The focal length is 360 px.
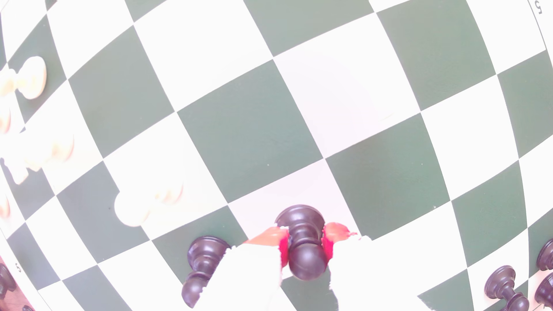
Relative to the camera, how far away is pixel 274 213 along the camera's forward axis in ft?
0.410

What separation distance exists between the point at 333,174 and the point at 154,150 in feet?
0.208

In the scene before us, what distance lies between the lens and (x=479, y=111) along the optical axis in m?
0.114

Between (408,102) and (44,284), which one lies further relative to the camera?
(44,284)

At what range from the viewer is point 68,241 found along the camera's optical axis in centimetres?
13.2

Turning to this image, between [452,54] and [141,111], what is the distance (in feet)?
0.365

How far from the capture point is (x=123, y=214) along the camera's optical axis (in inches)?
3.69

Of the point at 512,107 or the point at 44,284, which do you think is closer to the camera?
the point at 512,107

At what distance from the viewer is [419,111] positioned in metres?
0.114

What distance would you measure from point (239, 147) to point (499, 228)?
11.4 cm

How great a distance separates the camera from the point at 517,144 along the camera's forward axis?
11.7 cm

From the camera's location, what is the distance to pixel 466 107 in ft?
0.372

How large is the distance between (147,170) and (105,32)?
2.20 inches

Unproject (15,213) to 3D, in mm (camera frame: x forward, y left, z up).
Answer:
(129, 147, -27)

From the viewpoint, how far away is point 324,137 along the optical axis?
11.7 cm

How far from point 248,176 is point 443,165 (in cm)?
7.0

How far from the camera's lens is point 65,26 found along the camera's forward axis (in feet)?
0.341

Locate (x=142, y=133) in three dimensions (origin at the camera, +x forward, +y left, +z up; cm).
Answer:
(11.7, 5.3, 1.1)

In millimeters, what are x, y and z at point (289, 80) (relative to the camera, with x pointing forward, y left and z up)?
(112, 0, 27)

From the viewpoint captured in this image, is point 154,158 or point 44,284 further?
point 44,284
